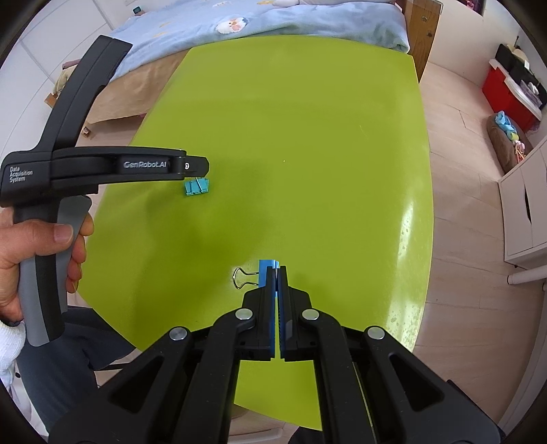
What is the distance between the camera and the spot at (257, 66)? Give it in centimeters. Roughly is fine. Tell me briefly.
Approximately 28 centimetres.
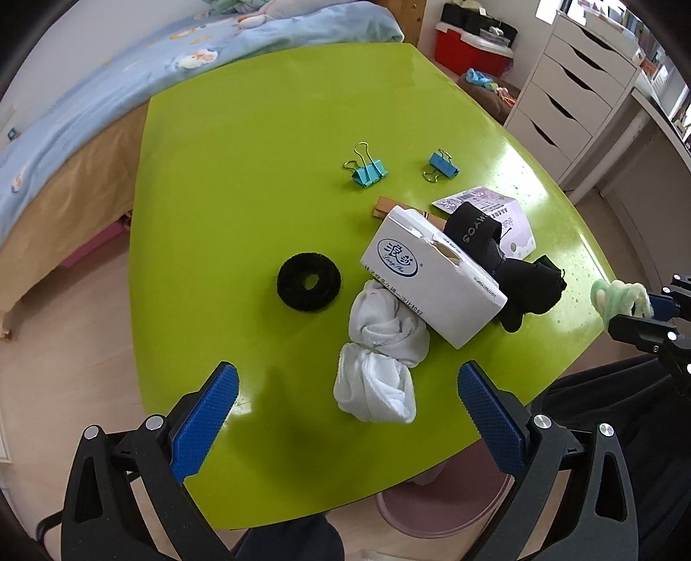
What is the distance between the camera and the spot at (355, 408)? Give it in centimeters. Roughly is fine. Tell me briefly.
Approximately 11 centimetres.
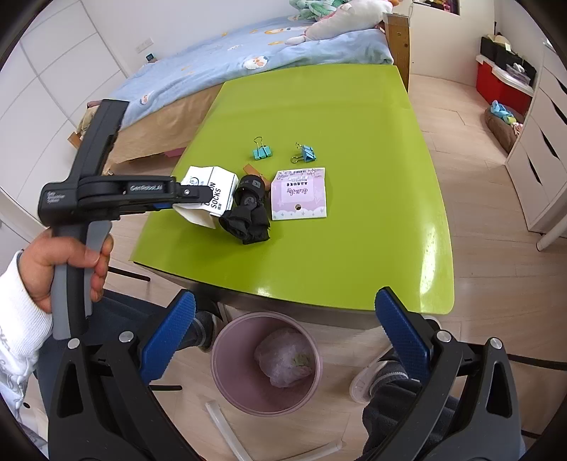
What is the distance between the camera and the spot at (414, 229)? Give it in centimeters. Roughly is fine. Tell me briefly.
Approximately 21 centimetres.
